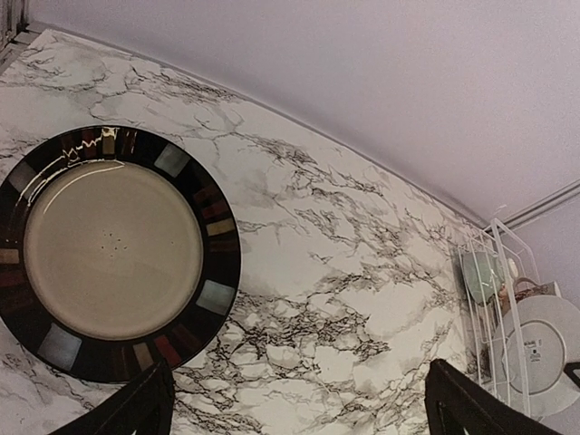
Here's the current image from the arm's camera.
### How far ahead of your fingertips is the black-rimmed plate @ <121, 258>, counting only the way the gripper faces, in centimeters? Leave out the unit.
12.9

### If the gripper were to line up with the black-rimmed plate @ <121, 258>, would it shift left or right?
left

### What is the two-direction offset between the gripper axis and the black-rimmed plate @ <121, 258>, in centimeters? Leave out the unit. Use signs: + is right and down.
(-14.5, 3.2)

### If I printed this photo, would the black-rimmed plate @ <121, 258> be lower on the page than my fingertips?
no

